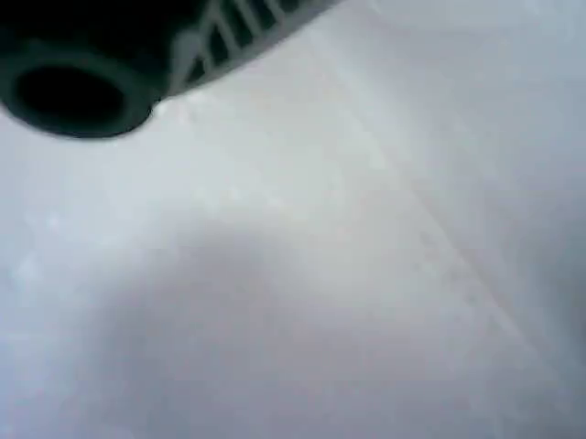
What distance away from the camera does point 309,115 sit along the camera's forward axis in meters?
0.14

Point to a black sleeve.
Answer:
[74,87]

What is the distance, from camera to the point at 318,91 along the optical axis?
0.14 meters

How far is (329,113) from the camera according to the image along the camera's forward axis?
14.3cm

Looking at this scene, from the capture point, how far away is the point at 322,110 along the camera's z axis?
14.2 cm
